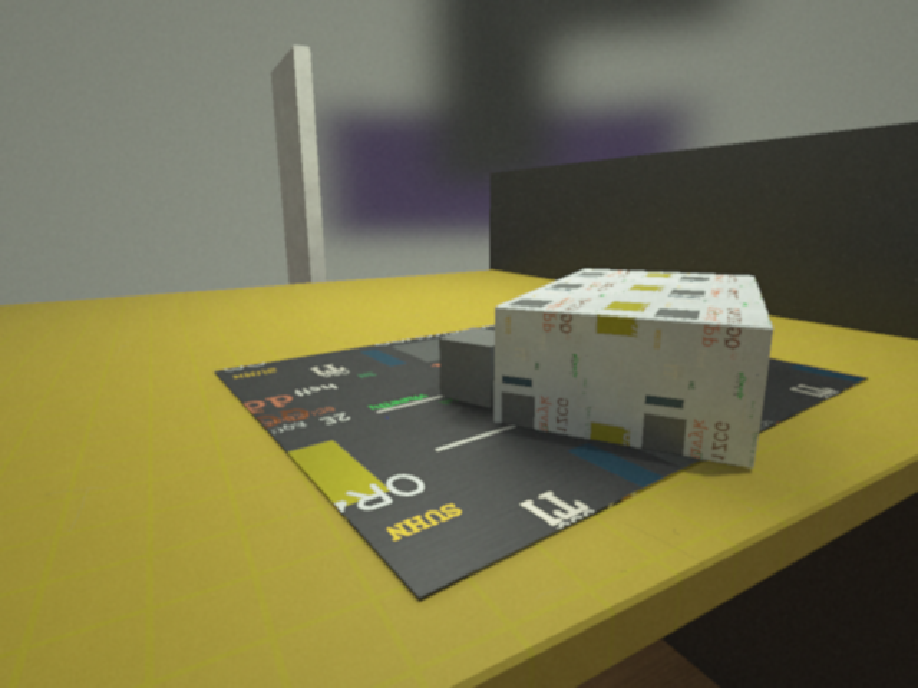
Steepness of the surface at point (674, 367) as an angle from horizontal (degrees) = 90
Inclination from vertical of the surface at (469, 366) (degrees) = 0
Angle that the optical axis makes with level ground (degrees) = 14
